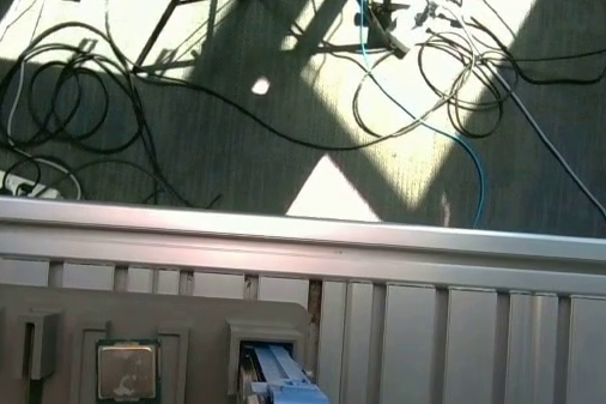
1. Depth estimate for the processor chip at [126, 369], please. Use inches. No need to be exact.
Roughly 11in.
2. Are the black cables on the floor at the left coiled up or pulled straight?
They are lying in loose coils.
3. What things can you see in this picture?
There are black, white and blue cables, a power strip, a ribbed metal surface, a grey-brown holder, a square chip and a blue piece in a slot.
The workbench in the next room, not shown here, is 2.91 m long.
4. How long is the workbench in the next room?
2.91 m
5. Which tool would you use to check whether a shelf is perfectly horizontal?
A spirit level
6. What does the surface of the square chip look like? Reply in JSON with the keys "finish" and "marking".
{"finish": "metallic", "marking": "pale irregular smudges"}
